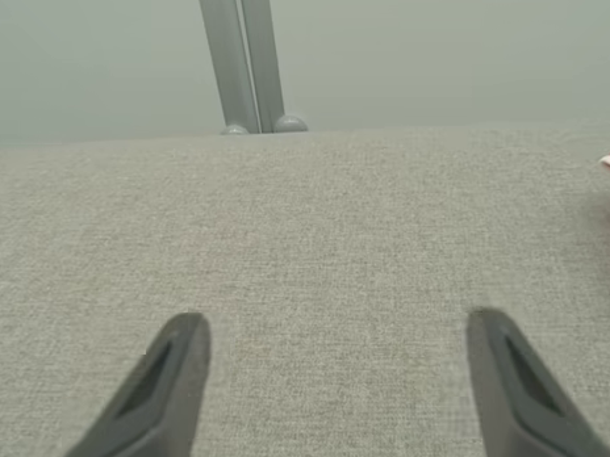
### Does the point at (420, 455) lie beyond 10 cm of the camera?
Yep.

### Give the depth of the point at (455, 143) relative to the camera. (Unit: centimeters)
Looks like 40.5 cm.

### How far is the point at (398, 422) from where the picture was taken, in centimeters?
Depth: 21.6 cm.

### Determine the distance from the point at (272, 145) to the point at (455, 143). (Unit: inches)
4.6 in

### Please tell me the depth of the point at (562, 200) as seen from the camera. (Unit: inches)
Looks like 12.8 in.

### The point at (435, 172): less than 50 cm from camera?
Yep.

